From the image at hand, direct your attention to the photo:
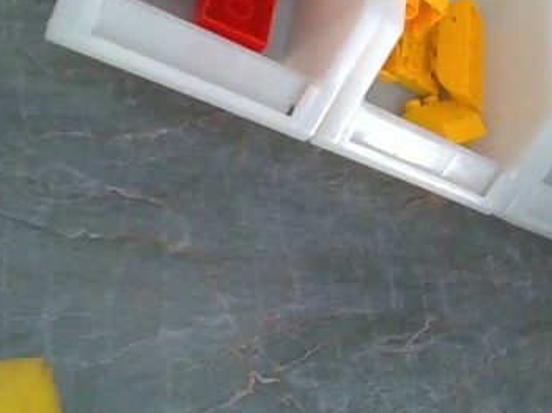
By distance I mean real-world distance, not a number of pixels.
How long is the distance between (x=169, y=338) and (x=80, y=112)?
103 millimetres

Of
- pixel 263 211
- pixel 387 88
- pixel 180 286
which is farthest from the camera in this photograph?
pixel 387 88

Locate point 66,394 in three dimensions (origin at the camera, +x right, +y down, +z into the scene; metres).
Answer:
(-0.077, 0.070, 0.246)

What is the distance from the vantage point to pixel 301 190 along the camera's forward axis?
0.31 meters

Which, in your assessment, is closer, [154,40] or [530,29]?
[154,40]

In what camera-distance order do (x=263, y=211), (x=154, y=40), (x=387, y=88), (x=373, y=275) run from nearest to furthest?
1. (x=154, y=40)
2. (x=263, y=211)
3. (x=373, y=275)
4. (x=387, y=88)

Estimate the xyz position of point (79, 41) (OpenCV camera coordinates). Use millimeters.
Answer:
(-76, -64, 246)

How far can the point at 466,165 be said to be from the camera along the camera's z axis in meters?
0.31

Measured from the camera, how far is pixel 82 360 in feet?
0.82

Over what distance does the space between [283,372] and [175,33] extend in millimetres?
156

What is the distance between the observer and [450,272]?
13.68 inches

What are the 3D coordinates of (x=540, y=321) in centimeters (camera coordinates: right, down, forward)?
(16.3, 7.1, 37.1)

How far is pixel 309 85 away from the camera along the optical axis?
0.897 ft

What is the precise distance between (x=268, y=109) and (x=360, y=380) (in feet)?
0.46

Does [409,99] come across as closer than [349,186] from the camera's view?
No

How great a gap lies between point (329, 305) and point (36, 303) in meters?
0.13

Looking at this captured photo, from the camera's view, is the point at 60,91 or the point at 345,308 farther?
the point at 345,308

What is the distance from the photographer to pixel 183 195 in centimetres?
28.5

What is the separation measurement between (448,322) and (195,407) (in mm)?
148

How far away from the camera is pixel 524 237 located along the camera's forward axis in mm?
384

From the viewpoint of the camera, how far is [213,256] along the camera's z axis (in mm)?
285

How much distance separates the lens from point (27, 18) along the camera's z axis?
27.2 cm
